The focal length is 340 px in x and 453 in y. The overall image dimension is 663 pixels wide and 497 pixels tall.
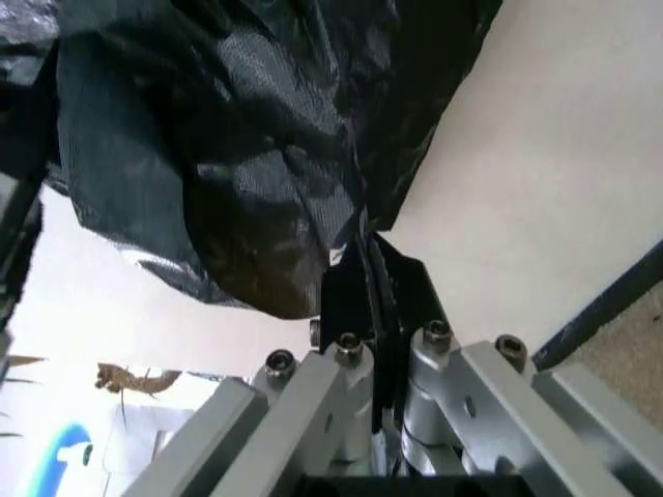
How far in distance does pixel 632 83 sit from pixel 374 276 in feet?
1.075

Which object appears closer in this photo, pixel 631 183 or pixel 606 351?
pixel 631 183

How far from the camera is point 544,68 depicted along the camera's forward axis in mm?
284

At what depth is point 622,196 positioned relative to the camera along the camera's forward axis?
0.372m

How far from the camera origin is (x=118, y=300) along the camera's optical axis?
19.58 inches

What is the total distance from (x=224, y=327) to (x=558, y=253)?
1.616 feet

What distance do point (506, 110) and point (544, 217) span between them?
0.470ft

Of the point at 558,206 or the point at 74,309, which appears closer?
the point at 558,206

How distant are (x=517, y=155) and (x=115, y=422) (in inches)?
49.23

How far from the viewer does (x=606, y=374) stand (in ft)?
1.713

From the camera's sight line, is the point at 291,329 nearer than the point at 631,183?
No

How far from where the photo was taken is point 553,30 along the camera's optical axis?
26.5 cm

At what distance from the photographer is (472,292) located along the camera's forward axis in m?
0.487

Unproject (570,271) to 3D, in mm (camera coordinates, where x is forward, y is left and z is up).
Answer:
(458, -335, -22)

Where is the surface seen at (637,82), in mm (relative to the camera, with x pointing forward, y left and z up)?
(290, -271, 110)

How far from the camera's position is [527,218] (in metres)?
0.394

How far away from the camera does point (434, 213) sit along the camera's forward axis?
0.390m

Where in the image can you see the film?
[250,186]
